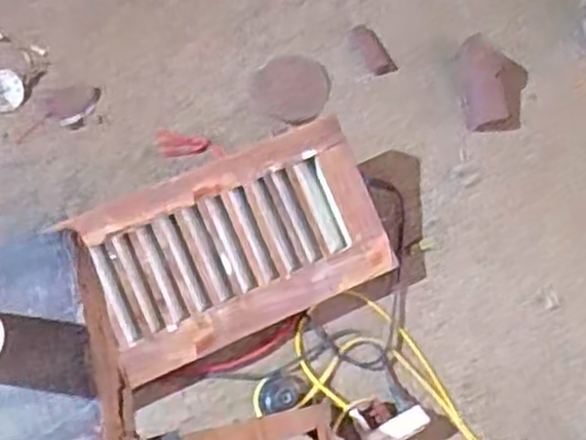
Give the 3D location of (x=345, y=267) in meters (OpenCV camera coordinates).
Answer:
(0.087, 0.079, 1.298)

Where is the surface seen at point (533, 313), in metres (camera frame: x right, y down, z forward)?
(0.410, 0.159, 1.342)

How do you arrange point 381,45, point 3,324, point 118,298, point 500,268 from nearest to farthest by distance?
point 3,324 < point 118,298 < point 500,268 < point 381,45

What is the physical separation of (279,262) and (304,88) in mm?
382

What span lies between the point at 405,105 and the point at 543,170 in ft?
0.922

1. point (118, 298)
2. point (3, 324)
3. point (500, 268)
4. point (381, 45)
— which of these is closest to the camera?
point (3, 324)

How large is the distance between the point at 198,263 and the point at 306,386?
261mm

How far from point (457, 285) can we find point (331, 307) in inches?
9.09

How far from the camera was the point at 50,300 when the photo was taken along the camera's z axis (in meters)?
0.597

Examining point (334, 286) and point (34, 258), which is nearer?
point (34, 258)

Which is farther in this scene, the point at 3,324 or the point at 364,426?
the point at 364,426

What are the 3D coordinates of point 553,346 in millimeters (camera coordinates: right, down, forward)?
(437, 212, 1318)

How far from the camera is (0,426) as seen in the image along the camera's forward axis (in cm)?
55.7

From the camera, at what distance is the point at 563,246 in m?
1.400

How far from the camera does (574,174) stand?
1461 millimetres

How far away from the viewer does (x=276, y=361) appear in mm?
1259

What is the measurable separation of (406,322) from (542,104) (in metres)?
0.542

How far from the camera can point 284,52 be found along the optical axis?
152.3 centimetres

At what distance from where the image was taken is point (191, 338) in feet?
3.994

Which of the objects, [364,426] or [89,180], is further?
[89,180]

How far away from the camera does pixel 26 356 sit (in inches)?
22.74

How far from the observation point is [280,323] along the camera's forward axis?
1.267m

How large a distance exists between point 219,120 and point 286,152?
0.211 metres
